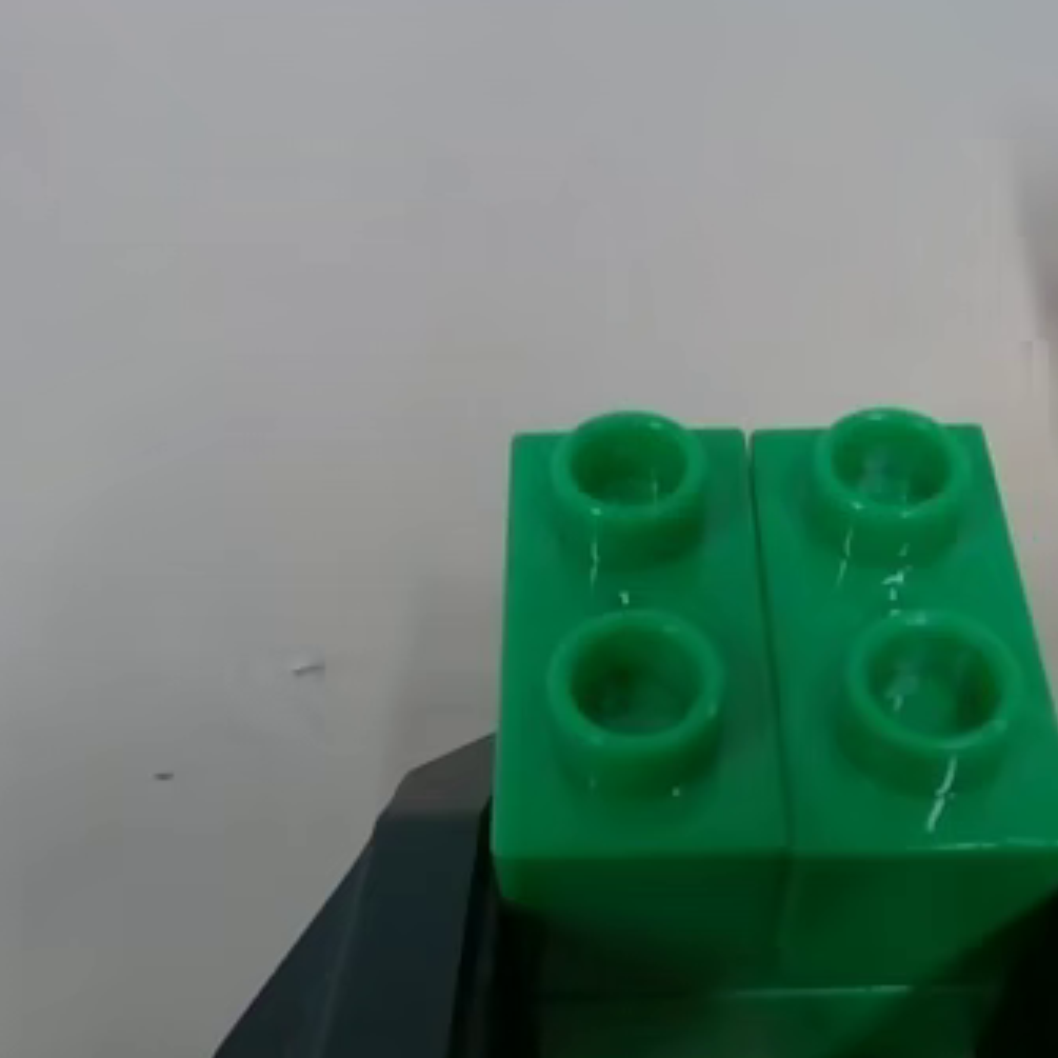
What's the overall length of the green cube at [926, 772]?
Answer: Roughly 3.7 cm.
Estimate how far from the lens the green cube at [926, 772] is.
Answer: Roughly 6.8 cm.
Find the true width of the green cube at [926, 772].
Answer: Roughly 1.6 cm.
